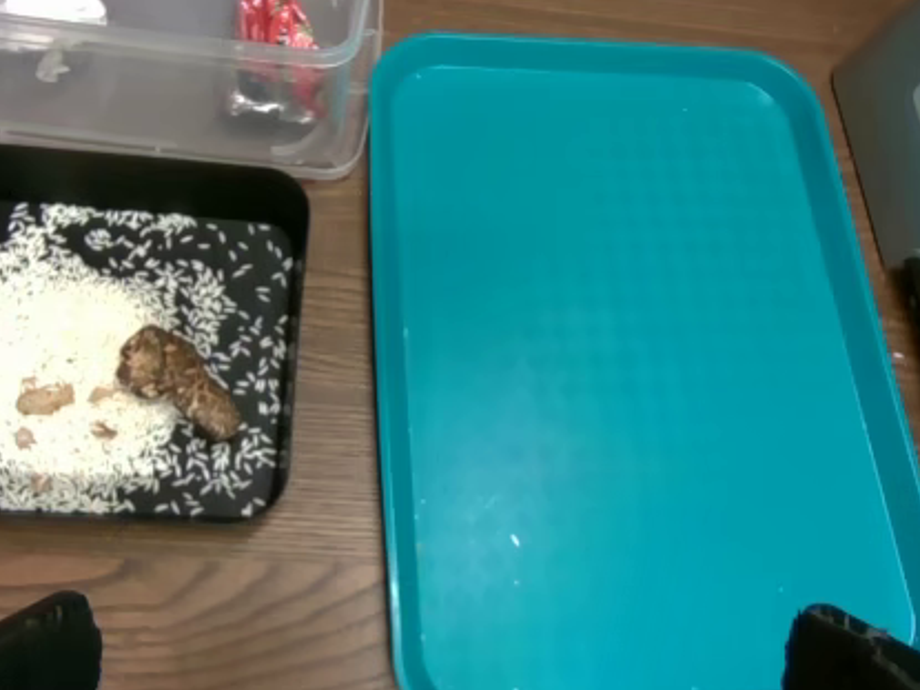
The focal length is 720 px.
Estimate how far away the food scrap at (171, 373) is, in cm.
34.7
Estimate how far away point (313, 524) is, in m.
0.36
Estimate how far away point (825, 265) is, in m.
0.46
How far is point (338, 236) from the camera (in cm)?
41.4
